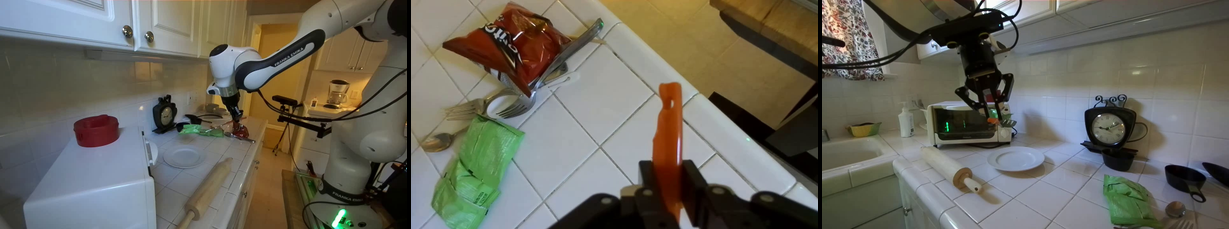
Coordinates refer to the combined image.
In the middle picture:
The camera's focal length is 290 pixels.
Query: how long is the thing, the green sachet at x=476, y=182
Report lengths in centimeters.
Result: 17.2 centimetres.
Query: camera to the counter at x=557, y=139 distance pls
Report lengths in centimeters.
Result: 42.8 centimetres.
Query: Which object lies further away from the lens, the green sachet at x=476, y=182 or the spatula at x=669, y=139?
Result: The green sachet.
